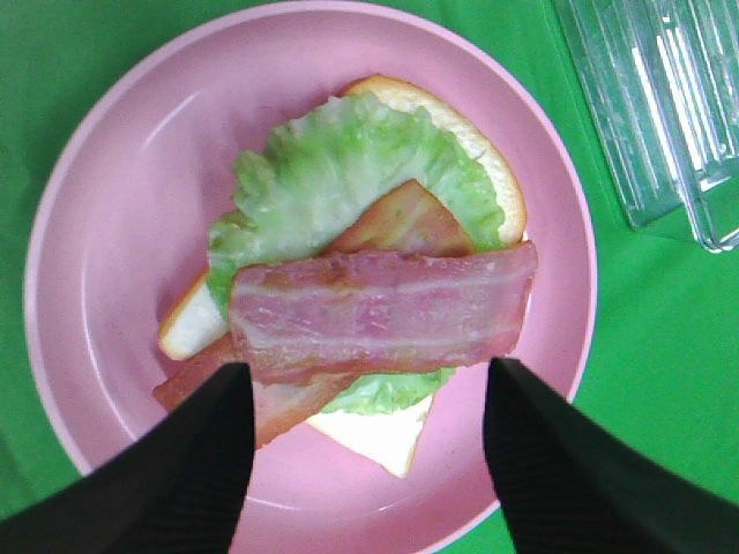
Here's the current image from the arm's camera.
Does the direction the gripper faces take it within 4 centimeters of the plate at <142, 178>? No
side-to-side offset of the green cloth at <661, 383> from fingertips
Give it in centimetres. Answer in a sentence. Lining my fingers up with the green cloth at <661, 383> takes a sideways move of 15.3 centimeters to the right.
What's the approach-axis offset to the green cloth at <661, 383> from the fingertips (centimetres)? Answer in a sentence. Along the gripper's pointing direction, the green cloth at <661, 383> lies ahead of the fingertips by 14.8 centimeters.
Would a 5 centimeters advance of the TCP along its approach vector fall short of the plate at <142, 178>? Yes
